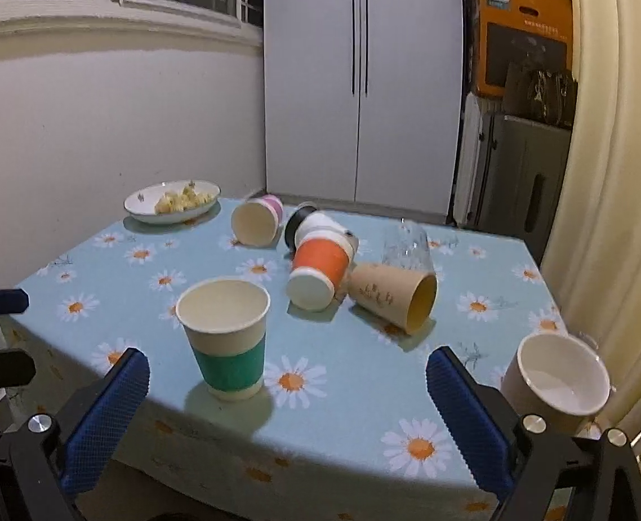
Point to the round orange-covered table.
I don't see the round orange-covered table anywhere in the frame.
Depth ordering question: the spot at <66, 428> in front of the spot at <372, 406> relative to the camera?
Yep
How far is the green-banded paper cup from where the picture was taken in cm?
23.7 cm from the camera.
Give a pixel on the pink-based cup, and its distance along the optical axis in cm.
<256, 219>, 53.0 cm
